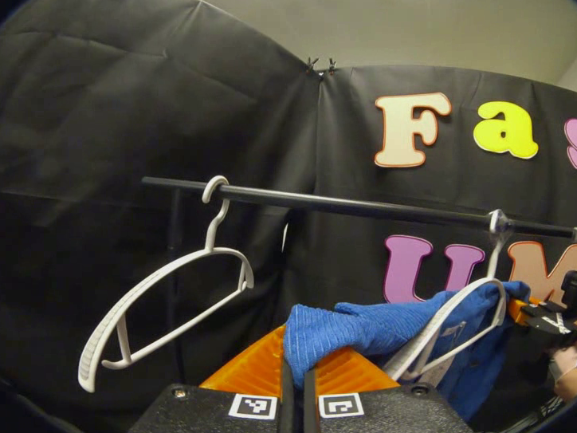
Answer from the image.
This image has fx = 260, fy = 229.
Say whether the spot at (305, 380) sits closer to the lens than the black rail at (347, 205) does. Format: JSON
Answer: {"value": true}
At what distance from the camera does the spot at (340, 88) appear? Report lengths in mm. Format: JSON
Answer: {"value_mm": 984}
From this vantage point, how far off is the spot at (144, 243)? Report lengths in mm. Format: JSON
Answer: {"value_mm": 500}
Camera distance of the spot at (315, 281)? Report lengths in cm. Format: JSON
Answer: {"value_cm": 90.1}
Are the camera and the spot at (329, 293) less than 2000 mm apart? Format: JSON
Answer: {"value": true}
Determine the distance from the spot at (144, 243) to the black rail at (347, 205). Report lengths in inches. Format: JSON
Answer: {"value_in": 18.1}
